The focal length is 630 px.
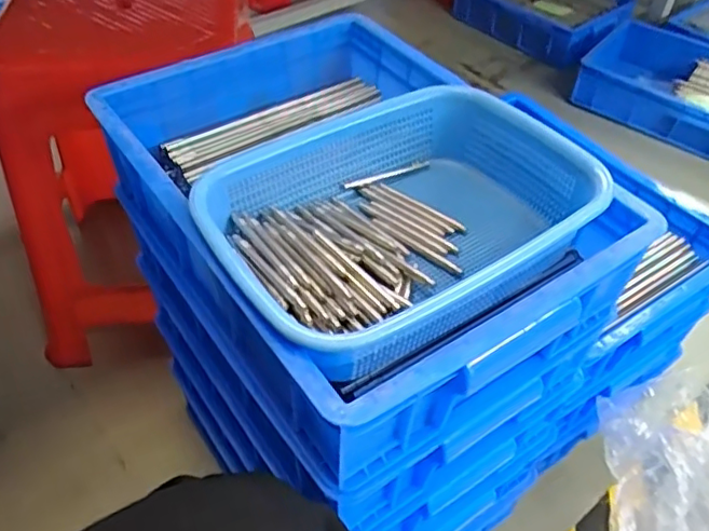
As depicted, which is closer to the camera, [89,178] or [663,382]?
[663,382]

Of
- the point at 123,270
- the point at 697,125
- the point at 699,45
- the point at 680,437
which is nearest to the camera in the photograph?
the point at 680,437

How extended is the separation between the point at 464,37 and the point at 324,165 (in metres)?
1.302

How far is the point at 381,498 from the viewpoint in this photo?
51.2 centimetres

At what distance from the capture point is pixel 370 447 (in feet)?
1.405

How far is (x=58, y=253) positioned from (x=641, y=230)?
716 mm

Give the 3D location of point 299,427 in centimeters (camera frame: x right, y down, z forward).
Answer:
(-3.9, 11.5, 44.8)

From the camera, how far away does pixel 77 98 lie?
0.688 m

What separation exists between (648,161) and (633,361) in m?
0.837

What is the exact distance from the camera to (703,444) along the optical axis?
33.50 inches

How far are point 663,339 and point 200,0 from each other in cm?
72.7

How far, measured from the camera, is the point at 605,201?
17.89 inches

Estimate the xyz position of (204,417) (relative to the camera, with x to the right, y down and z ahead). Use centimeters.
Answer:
(-19.0, 19.2, 79.6)

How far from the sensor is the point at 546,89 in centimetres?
152.9

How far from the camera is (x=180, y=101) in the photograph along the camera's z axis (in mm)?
601

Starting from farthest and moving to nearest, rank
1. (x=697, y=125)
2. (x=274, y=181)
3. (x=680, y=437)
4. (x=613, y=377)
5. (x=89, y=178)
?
(x=697, y=125) > (x=89, y=178) > (x=680, y=437) > (x=613, y=377) > (x=274, y=181)

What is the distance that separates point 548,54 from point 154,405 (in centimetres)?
130.6

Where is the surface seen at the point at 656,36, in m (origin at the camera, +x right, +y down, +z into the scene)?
(0.738, -0.560, 1.557)

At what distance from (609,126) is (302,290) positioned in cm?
124.6

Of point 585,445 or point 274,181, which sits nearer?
point 274,181

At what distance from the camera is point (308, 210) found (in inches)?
20.78

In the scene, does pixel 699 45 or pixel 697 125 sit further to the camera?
pixel 699 45

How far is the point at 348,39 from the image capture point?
0.672 m
